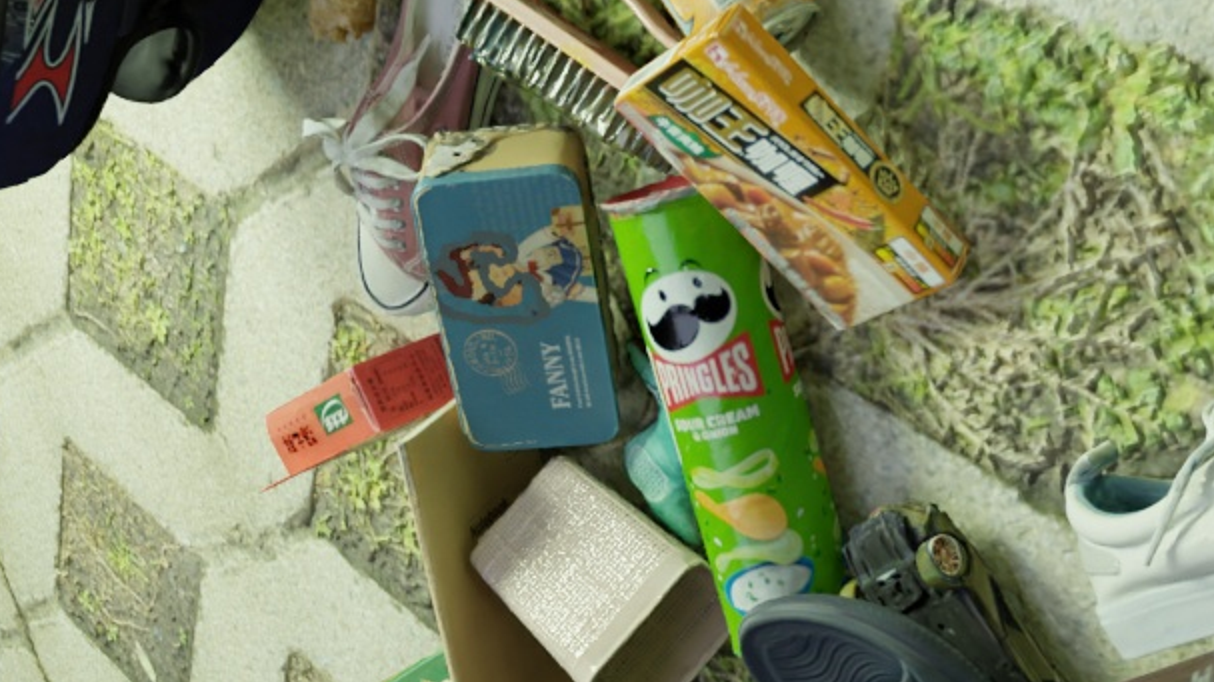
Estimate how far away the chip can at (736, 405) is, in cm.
88.9
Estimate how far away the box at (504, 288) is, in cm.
94.8
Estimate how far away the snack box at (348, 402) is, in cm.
107.6
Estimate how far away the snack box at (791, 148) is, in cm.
80.6
